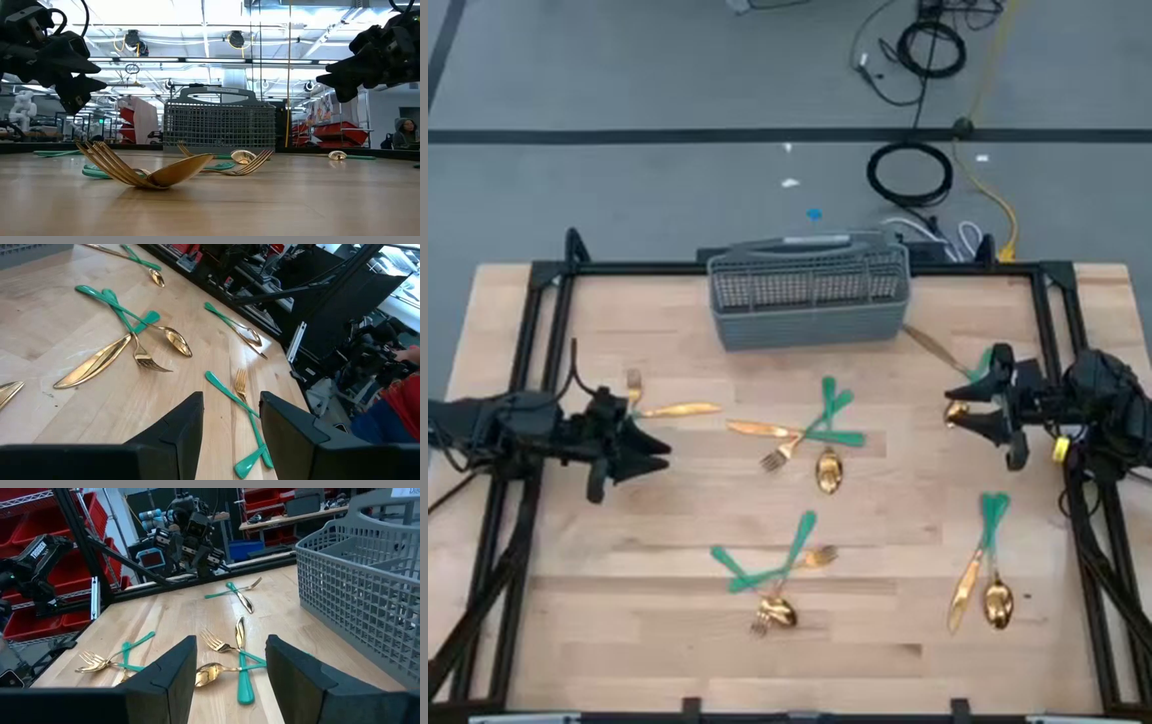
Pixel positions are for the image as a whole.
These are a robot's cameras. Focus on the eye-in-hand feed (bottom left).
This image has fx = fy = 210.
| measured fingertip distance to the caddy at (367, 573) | 23.8 centimeters |
